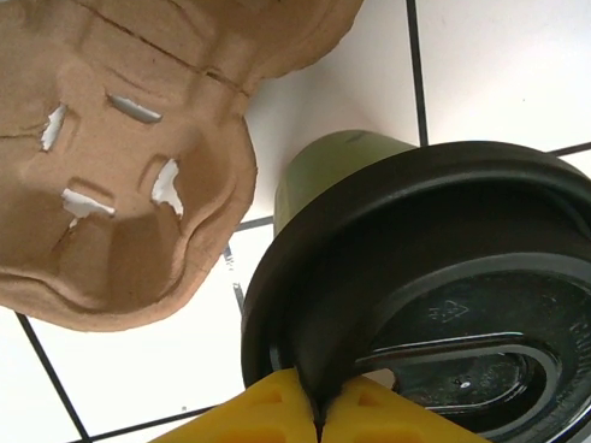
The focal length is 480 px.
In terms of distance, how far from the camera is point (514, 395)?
99 millimetres

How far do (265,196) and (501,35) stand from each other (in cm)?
12.5

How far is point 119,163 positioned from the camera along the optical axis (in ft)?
0.660

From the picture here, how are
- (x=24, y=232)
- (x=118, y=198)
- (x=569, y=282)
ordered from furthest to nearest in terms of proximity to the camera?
1. (x=118, y=198)
2. (x=24, y=232)
3. (x=569, y=282)

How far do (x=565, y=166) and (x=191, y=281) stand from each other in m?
0.130

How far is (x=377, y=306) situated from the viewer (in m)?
0.074

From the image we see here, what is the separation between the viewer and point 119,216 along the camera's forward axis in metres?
0.210

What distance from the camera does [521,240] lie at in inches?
2.97

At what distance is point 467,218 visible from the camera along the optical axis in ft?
0.259

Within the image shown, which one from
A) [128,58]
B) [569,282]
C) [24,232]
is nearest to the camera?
[569,282]

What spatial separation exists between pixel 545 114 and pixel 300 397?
0.198m

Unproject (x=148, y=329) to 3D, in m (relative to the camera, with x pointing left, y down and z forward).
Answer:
(0.072, 0.053, 0.235)

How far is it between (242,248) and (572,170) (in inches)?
6.35

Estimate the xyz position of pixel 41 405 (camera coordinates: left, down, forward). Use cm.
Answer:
(12.9, 9.3, 24.4)

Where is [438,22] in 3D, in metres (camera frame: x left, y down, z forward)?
(-0.060, -0.083, 0.197)

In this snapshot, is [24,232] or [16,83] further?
[24,232]

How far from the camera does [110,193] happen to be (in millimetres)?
205

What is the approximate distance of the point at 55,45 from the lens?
15.2cm

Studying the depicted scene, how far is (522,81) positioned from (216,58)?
0.459 feet

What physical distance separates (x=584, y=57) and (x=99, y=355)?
0.883 feet

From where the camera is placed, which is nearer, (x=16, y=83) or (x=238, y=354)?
(x=16, y=83)

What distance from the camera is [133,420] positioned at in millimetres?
255
